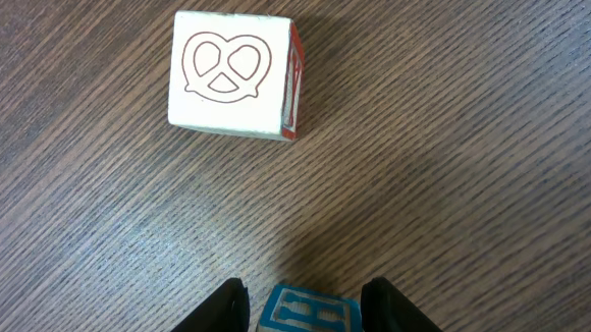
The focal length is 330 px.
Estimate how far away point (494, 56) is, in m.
0.11
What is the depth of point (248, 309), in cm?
10.0
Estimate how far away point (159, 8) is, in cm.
11.7
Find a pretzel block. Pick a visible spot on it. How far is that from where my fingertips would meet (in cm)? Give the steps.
Where the fingertips would meet: at (306, 295), depth ≈ 9.5 cm
Pretzel block: at (237, 56), depth ≈ 8.3 cm
Forward = object depth - fingertip depth = 8.3 - 9.5 = -1.2 cm
Right of the fingertips ≈ -1.7 cm
Down from the fingertips ≈ -6.4 cm
Total distance = √(forward² + right² + down²) = √((-1.2)² + (-1.7)² + (-6.4)²) = 6.7 cm
